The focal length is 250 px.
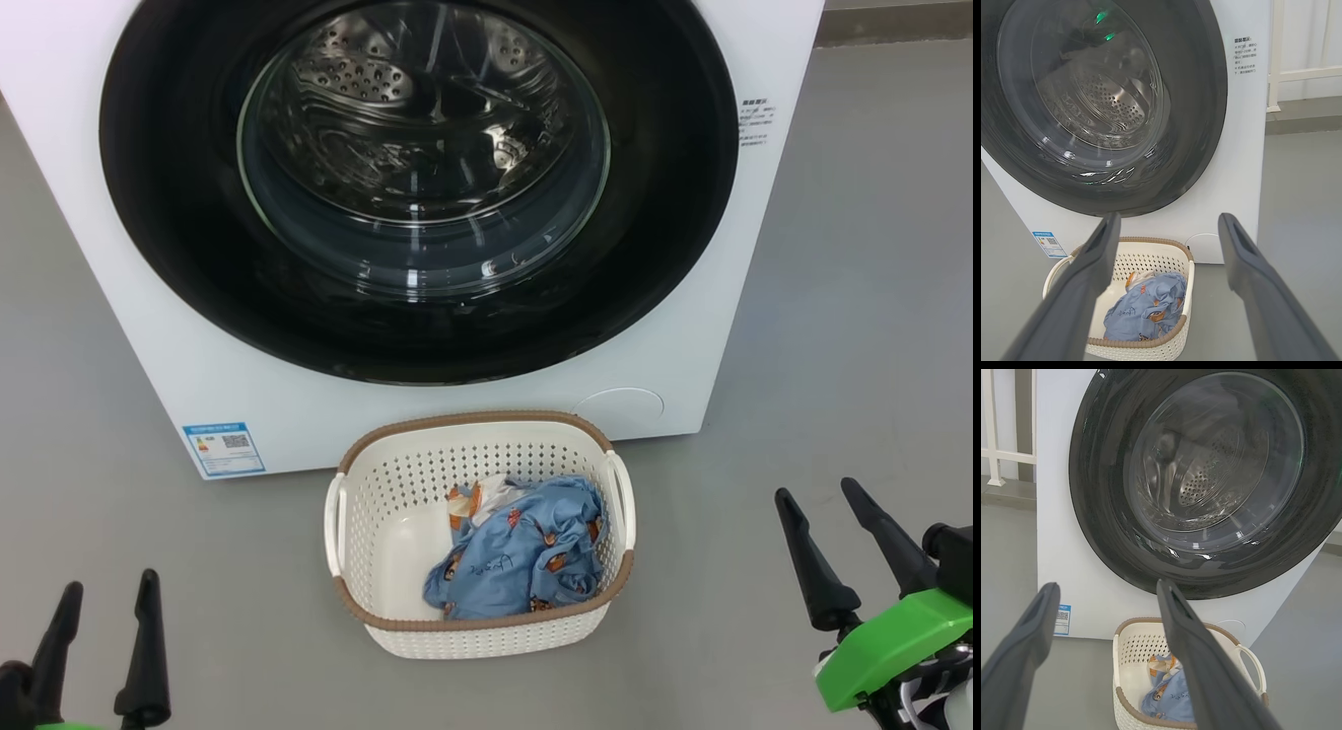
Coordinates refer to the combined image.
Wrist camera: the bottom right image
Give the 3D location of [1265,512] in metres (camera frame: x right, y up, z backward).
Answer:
(0.197, 0.072, -0.520)

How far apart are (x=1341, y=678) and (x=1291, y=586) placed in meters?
0.38

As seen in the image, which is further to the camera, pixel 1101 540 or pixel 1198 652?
pixel 1101 540

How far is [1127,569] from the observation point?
467mm

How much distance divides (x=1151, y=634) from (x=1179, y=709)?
0.16 metres

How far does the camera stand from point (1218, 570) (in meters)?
0.52

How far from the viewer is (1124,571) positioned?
0.47m

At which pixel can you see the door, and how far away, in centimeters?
(1096,469), 36.5 centimeters

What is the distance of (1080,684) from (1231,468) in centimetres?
53.8

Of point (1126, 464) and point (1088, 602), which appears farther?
point (1088, 602)

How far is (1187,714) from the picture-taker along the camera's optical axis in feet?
1.58

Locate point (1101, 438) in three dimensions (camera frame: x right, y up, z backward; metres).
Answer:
(-0.086, 0.161, -0.344)

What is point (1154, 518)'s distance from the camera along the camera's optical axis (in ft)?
1.58

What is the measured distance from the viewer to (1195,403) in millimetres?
389

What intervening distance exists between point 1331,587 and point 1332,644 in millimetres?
439

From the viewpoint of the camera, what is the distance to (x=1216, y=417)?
0.41 metres

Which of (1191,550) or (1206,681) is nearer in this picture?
(1206,681)

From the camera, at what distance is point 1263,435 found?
17.49 inches
